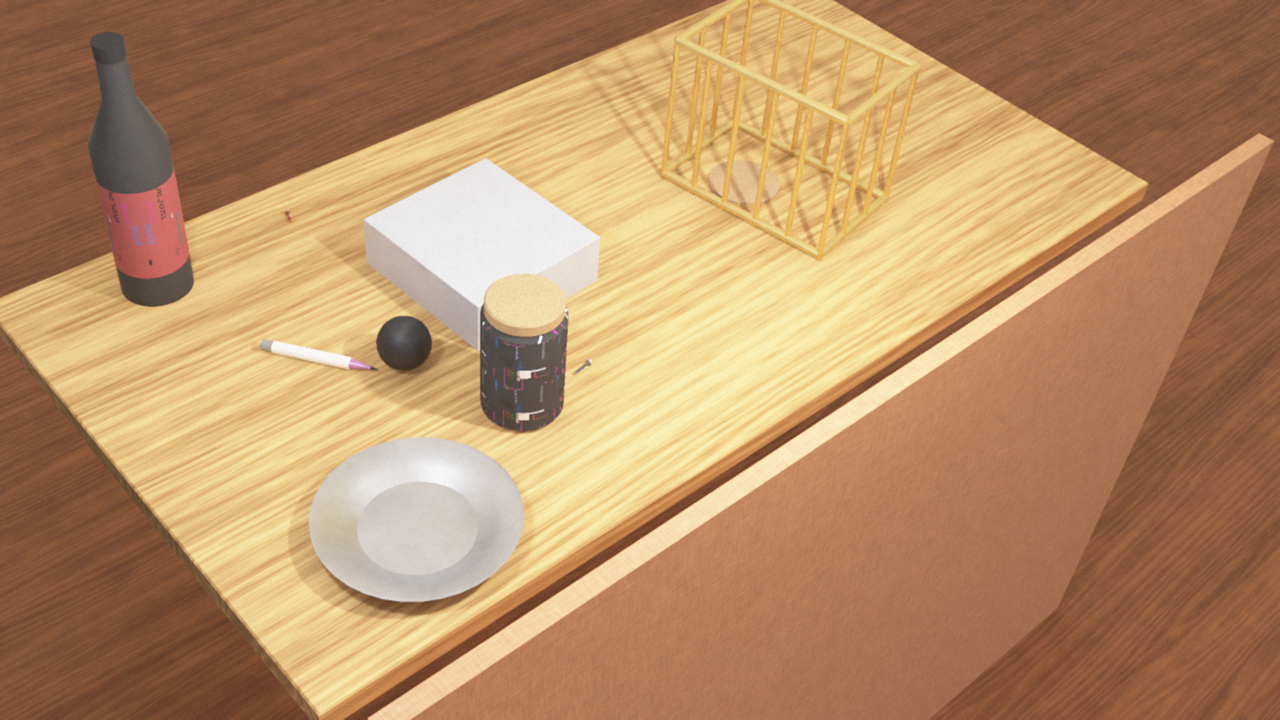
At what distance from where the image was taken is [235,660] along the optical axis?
212.2 centimetres

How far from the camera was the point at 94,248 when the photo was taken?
2764 millimetres

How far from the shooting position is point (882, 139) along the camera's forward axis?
5.352 feet

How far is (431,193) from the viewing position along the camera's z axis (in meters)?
1.589

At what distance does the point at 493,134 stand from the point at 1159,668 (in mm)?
1340

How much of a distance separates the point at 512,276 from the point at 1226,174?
84.0 centimetres

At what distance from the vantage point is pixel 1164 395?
2.693 meters

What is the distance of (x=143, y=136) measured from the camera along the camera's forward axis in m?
1.387

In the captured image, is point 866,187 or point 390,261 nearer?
point 390,261

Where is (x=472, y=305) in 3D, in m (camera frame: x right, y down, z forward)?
(-0.172, -0.056, 1.466)

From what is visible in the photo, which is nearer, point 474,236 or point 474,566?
point 474,566

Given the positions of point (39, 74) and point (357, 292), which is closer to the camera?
point (357, 292)

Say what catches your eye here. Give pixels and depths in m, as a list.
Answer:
- ball (404, 343): 1.435 m
- jar (523, 351): 1.341 m

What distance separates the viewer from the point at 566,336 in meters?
1.373

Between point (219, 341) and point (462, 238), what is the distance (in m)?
0.276

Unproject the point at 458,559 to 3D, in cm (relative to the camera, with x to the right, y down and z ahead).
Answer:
(-16.6, 18.2, 129.9)

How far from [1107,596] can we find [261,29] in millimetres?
2281

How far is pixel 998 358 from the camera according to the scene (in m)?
1.453
